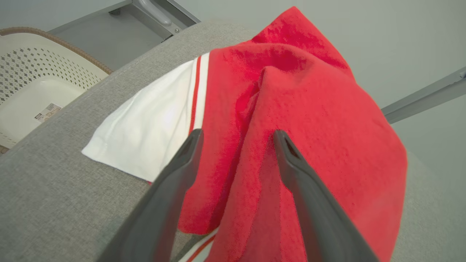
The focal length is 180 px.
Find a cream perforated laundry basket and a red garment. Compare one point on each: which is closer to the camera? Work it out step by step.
Cream perforated laundry basket: pixel (51, 72), depth ≈ 42.8 cm
Red garment: pixel (282, 86), depth ≈ 11.4 cm
Comparison: 11.4 < 42.8
Closer: red garment
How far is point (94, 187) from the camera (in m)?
0.134
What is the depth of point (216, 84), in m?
0.146
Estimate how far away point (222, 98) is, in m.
0.141
